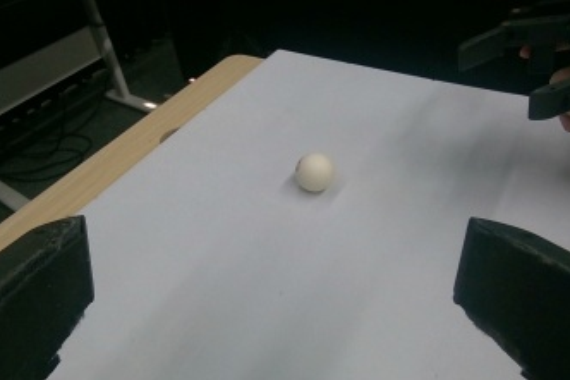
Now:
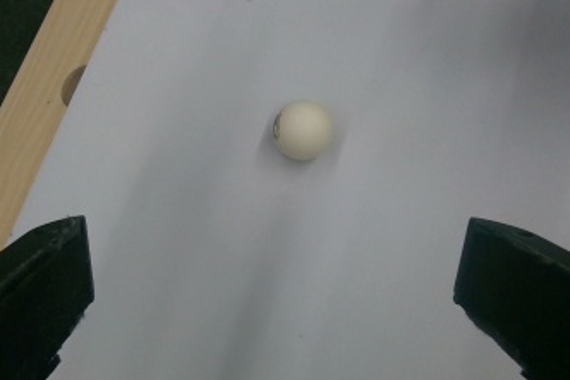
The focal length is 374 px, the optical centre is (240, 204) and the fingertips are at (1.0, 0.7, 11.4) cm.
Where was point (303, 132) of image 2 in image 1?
[315, 169]
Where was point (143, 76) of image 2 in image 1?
[217, 136]
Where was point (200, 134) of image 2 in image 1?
[244, 170]
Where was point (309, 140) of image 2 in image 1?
[319, 175]
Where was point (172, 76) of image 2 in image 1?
[236, 139]
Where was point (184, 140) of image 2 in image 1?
[233, 171]
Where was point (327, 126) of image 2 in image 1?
[332, 170]
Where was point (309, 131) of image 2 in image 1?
[320, 169]
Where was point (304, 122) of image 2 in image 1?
[317, 163]
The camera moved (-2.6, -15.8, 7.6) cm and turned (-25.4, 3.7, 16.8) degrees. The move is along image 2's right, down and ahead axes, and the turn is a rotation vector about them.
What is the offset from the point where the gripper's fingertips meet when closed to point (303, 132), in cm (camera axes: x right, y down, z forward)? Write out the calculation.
Match in image 1: (315, 169)
Lens distortion: small
With the camera's turn undone = (315, 169) rotated by (25.4, -3.7, -16.8) degrees = (258, -36)
Shift in y = -36 - 132 = -168 px
Pixels from centre = -36 - 204 = -240 px
Depth = (focal length * move down - pixels from centre * move ahead) / shift = (374 * (-15.8) - (-240) * 7.6) / (-168) = (-5909.2 - (-1824)) / (-168) = -4085.2 / (-168) = 24.3 cm
Right of the camera = (x - centre x) * depth / focal length = (303 - 240) * 24.3 / 374 = 4.1 cm
Down from the camera = (y - centre y) * depth / focal length = (132 - 204) * 24.3 / 374 = -4.7 cm
Offset = (right, down, depth) - fingertips = (4.1, -4.7, 24.3) - (1.0, 0.7, 11.4) = (3.1, -5.4, 12.9) cm
Between the fingers? no
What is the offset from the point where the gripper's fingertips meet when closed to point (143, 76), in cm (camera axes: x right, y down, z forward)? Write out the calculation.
Match in image 1: (217, 136)
Lens distortion: small
With the camera's turn undone = (217, 136) rotated by (25.4, -3.7, -16.8) degrees = (135, -47)
Shift in y = -47 - 76 = -123 px
Pixels from centre = -47 - 204 = -251 px
Depth = (focal length * move down - pixels from centre * move ahead) / shift = (374 * (-15.8) - (-251) * 7.6) / (-123) = (-5909.2 - (-1907.6)) / (-123) = -4001.6 / (-123) = 32.5 cm
Right of the camera = (x - centre x) * depth / focal length = (143 - 240) * 32.5 / 374 = -8.4 cm
Down from the camera = (y - centre y) * depth / focal length = (76 - 204) * 32.5 / 374 = -11.1 cm
Offset = (right, down, depth) - fingertips = (-8.4, -11.1, 32.5) - (1.0, 0.7, 11.4) = (-9.4, -11.8, 21.1) cm
Between the fingers? no
